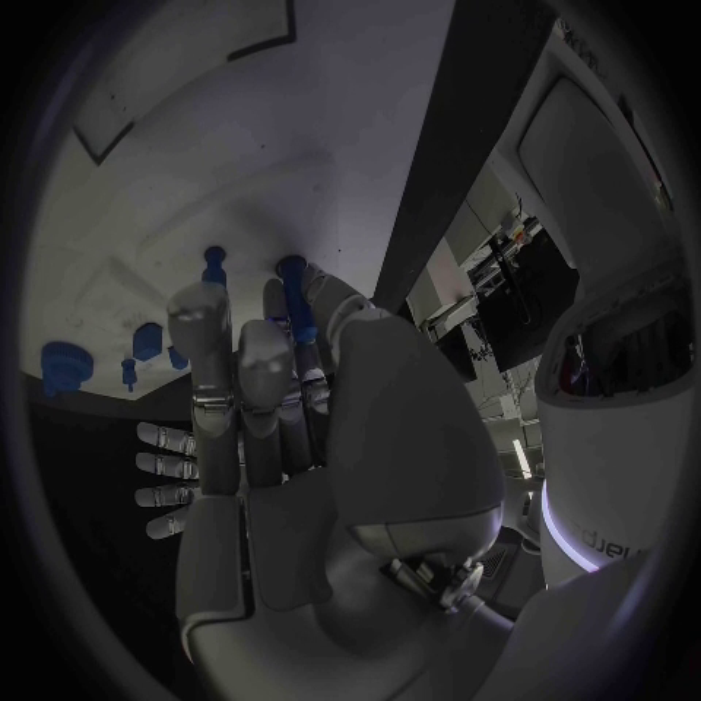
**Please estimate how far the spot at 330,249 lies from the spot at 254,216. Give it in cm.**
5.8

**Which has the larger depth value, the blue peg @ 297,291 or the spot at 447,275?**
spot at 447,275

